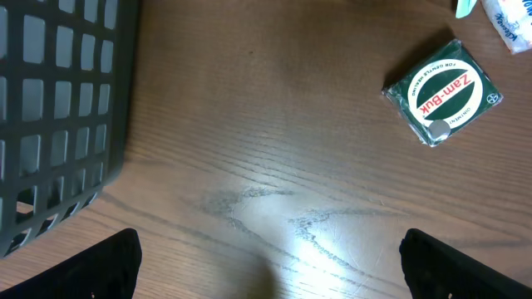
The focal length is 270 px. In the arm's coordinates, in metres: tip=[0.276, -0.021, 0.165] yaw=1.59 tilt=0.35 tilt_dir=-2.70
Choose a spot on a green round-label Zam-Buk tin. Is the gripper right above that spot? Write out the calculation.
Green round-label Zam-Buk tin: at (445, 92)
Going straight down, the gripper lands at: (293, 159)
Gap right in the image ≈ 0.122 m
Gap up in the image ≈ 0.064 m
Image right, in the arm's axes = (cos(yaw), sin(yaw)) = (cos(1.59), sin(1.59)) = (-0.019, 1.000)
Image up, in the arm's axes = (-sin(yaw), cos(yaw)) = (-1.000, -0.019)
Move = gap right × image right + gap up × image up = 0.122 × (-0.019, 1.000) + 0.064 × (-1.000, -0.019) = (-0.066, 0.121) m
Goal = tip + move = (0.276, -0.021) + (-0.066, 0.121) = (0.210, 0.100) m
Distance to move = √((-0.066)² + 0.121²) = 0.138 m
Lined up (within 0.02 m)? 0.138 ≥ 0.02, so no
